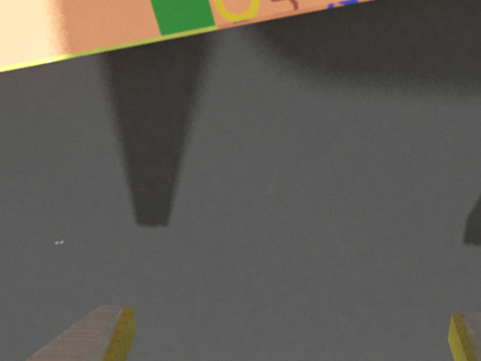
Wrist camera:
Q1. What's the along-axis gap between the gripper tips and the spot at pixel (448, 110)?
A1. 15 mm.

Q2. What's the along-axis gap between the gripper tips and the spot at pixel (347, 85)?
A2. 16 mm.

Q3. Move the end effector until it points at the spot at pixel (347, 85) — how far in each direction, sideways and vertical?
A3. Right by 12 mm, up by 50 mm.

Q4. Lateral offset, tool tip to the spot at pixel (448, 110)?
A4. Right by 34 mm.

